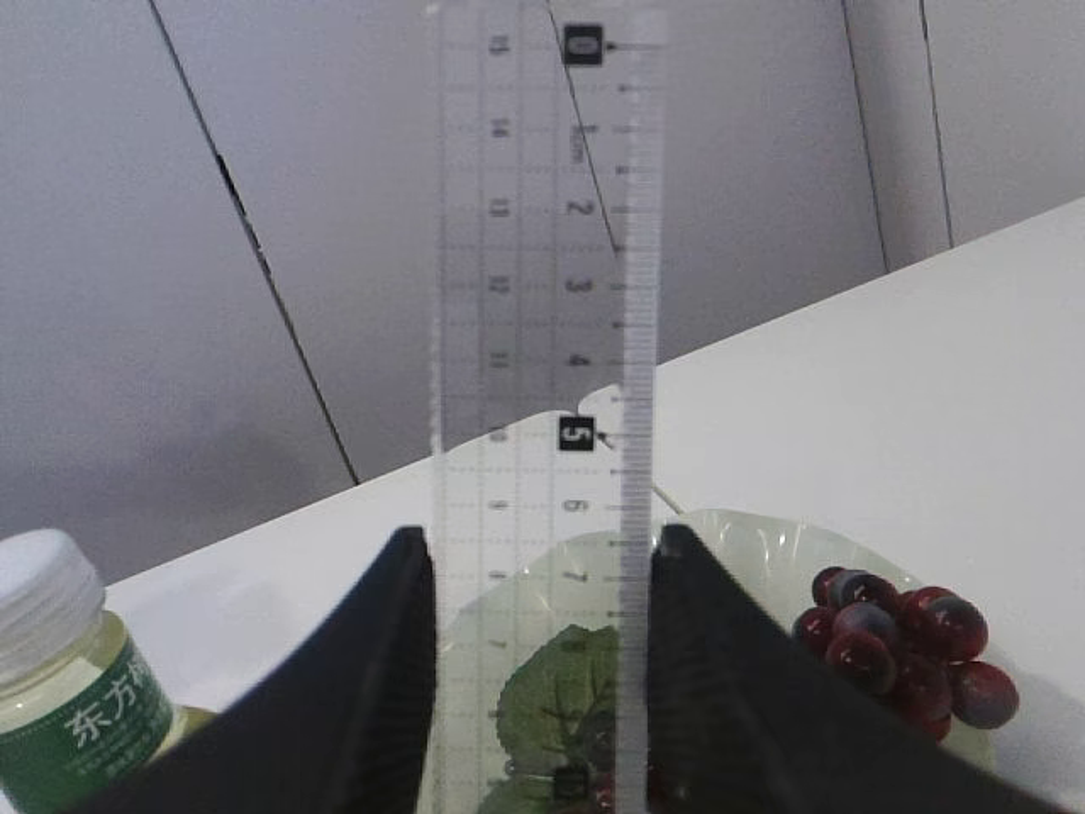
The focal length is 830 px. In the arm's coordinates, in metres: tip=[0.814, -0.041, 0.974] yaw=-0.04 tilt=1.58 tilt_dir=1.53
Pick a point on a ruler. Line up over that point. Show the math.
Ruler: pixel (545, 307)
Going straight down, the gripper lands at: (537, 548)
Gap right in the picture ≈ 0.008 m
Gap up in the picture ≈ 0.010 m
Picture right, in the arm's axes = (cos(yaw), sin(yaw)) = (cos(-0.04), sin(-0.04)) = (0.999, -0.040)
Picture up, in the arm's axes = (-sin(yaw), cos(yaw)) = (0.040, 0.999)
Move = gap right * picture right + gap up * picture up = 0.008 * (0.999, -0.040) + 0.010 * (0.040, 0.999) = (0.008, 0.010) m
New position = tip + move = (0.814, -0.041) + (0.008, 0.010) = (0.822, -0.031) m
Length of the move = sqrt(0.008^2 + 0.010^2) = 0.013 m
Lined up before moving (within 0.02 m)? 0.013 < 0.02, so yes
